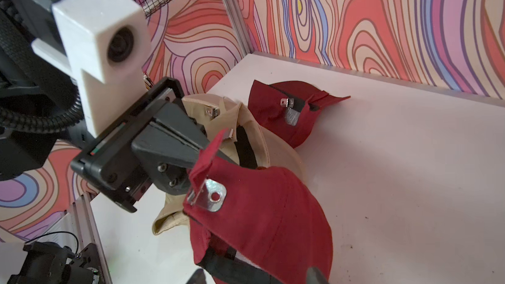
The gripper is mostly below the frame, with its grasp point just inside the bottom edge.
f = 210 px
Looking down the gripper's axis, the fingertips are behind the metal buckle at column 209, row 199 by 0.039m.
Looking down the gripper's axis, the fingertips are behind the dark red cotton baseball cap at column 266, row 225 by 0.039m.
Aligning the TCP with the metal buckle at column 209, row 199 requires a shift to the left.
